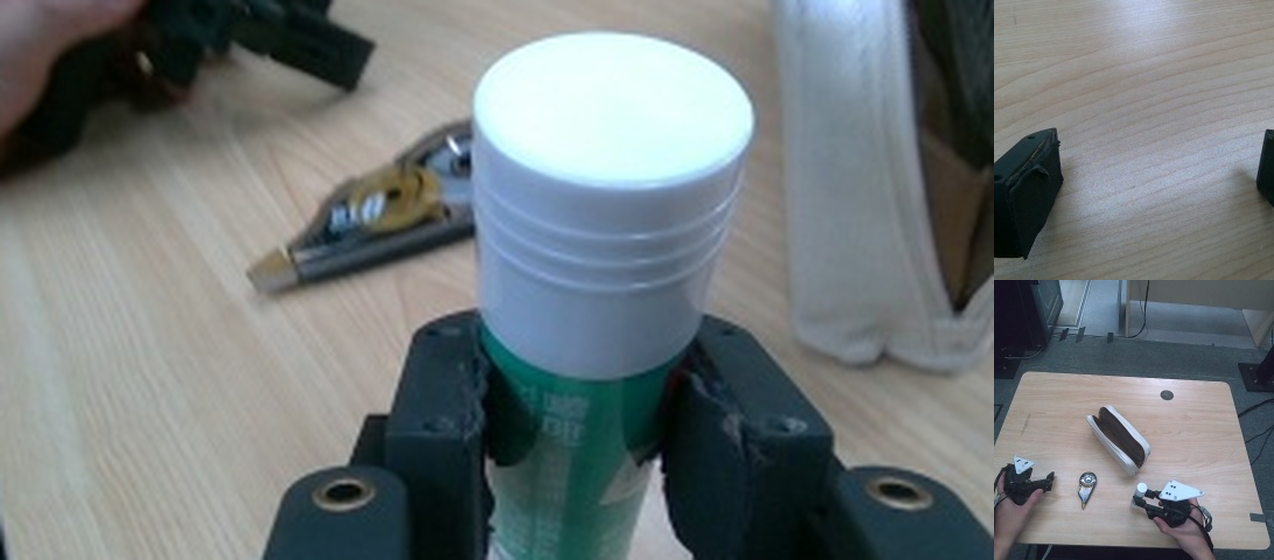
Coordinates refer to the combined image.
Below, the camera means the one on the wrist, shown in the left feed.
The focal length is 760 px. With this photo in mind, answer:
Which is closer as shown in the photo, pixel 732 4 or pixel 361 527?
pixel 361 527

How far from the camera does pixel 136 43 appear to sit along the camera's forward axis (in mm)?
345

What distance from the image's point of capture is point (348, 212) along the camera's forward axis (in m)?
0.242

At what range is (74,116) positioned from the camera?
32.3 cm

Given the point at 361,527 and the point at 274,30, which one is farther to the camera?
the point at 274,30

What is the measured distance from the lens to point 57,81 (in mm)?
308

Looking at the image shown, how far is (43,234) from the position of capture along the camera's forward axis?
0.292 m

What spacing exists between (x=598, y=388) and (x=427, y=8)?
1.111 ft

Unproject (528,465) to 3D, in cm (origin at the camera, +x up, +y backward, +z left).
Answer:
(-2.3, -9.3, -0.4)

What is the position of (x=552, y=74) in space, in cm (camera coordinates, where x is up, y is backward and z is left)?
(2.1, -7.8, -0.6)

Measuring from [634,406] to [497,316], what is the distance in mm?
19

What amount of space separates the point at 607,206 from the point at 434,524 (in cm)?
3.5

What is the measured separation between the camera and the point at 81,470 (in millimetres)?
201

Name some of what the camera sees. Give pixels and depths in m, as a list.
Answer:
- glue stick (603, 278): 0.073 m
- knife (364, 226): 0.238 m

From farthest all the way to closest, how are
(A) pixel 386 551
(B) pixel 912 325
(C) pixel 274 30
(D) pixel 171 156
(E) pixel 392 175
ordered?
(D) pixel 171 156 > (C) pixel 274 30 > (E) pixel 392 175 > (B) pixel 912 325 > (A) pixel 386 551

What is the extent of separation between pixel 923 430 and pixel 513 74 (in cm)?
14.2

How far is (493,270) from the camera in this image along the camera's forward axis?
0.264 feet

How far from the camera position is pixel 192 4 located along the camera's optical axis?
278 millimetres
